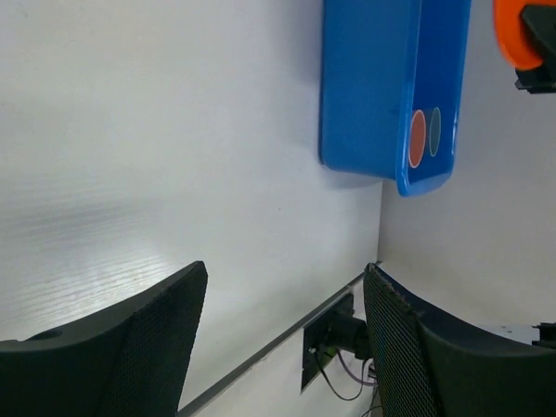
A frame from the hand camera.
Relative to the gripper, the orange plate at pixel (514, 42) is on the right.
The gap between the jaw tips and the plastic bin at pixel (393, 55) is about 0.41 m.
